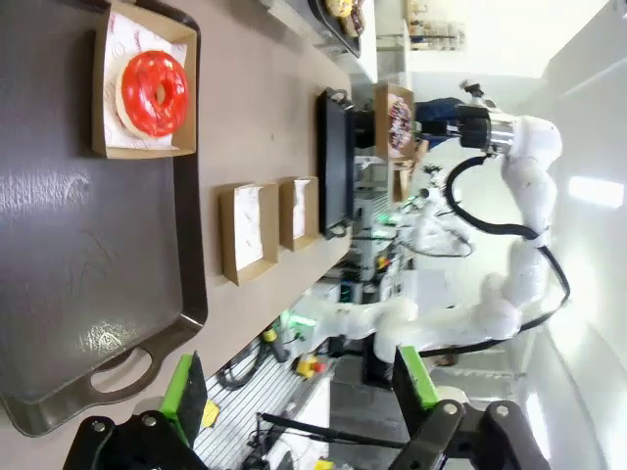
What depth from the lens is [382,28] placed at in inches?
157.71

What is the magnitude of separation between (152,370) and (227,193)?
259 millimetres

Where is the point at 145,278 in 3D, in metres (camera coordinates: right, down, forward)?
(-0.179, 0.040, 0.366)

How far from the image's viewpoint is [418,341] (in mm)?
956

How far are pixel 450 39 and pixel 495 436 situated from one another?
5.142m

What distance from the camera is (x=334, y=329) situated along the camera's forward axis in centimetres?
110.2

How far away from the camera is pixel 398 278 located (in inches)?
118.90

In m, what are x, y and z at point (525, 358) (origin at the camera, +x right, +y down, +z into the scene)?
(2.858, 1.528, 3.874)

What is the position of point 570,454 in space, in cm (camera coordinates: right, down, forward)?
(230.1, 185.8, 206.4)

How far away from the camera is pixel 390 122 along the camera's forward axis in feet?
1.983

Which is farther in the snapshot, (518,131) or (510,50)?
(510,50)

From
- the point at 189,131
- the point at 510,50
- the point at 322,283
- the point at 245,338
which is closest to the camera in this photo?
the point at 189,131

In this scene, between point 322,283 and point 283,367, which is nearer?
point 283,367

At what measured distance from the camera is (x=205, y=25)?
422 mm

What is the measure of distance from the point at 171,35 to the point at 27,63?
6.87 inches

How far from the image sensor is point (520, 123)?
0.611 m

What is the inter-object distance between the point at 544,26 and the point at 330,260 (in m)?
4.724

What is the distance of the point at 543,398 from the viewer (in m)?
3.025

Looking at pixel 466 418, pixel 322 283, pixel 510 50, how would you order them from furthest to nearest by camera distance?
1. pixel 510 50
2. pixel 322 283
3. pixel 466 418

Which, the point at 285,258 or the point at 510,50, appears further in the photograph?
the point at 510,50

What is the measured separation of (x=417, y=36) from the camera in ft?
13.639

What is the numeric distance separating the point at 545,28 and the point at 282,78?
477.7 cm

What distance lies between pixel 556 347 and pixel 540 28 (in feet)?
12.903
